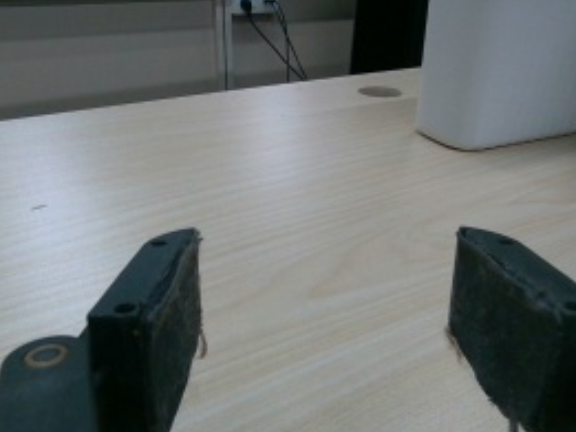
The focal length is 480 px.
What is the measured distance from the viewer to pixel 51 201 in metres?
0.285

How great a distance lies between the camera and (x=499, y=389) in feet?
0.271

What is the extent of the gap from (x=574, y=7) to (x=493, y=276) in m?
0.334

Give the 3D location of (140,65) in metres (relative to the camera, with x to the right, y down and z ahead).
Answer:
(-0.477, -0.489, 1.560)

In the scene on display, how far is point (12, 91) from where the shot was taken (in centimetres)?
141.9

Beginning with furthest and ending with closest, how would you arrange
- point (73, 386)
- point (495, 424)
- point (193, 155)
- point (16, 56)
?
point (16, 56)
point (193, 155)
point (495, 424)
point (73, 386)

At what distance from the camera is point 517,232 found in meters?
0.261

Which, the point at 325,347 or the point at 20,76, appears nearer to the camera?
the point at 325,347

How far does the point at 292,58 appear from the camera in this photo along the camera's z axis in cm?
177.5

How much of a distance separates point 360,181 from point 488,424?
0.624 feet

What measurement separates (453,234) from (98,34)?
148.9 cm

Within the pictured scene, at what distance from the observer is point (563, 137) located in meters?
0.405

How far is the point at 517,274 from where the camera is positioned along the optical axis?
79 millimetres

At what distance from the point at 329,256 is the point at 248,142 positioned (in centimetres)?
17.1

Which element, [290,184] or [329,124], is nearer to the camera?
[290,184]

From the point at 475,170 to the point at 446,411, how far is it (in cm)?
22.0

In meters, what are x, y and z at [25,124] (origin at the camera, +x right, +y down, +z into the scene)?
(-0.226, -0.079, 0.413)

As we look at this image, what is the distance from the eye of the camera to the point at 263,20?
168.0cm

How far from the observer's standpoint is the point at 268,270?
0.742 ft

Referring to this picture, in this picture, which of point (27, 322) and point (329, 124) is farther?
point (329, 124)

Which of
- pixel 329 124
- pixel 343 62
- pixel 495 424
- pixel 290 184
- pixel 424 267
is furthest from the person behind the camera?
pixel 343 62

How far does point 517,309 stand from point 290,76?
181.1cm

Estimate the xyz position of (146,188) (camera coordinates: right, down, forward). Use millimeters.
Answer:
(-89, -17, 304)
